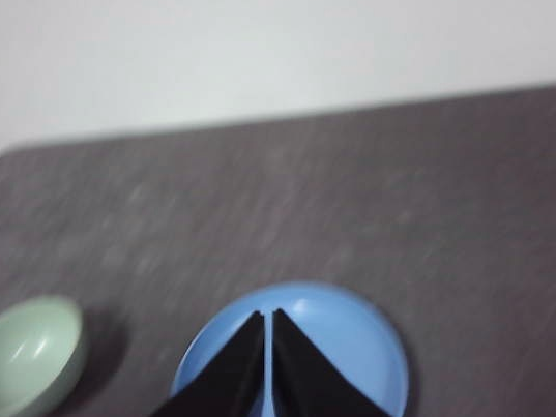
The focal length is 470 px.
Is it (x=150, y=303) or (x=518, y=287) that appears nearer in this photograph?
(x=518, y=287)

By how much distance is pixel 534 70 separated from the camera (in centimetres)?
67.5

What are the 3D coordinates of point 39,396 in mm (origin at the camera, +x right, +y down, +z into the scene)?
(-209, 166, 405)

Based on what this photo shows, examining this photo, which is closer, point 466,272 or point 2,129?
point 466,272

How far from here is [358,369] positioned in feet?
1.341

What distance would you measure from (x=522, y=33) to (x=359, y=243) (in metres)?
0.384

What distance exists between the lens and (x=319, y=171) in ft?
2.151

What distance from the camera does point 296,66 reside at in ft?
2.439

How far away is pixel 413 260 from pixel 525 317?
4.54 inches

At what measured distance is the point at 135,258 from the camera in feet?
1.982

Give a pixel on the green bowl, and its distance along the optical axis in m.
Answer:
(15,360), 0.495 m

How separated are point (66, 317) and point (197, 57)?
46.8 cm

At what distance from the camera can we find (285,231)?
575 mm

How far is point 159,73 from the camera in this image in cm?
80.3

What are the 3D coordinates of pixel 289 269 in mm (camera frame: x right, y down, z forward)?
(13, 69, 524)

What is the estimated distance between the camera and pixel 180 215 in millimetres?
652

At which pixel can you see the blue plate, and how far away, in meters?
(351,345), 0.428 meters

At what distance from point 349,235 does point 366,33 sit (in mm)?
324

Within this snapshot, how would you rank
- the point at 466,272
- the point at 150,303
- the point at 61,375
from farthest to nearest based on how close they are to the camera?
the point at 150,303, the point at 466,272, the point at 61,375
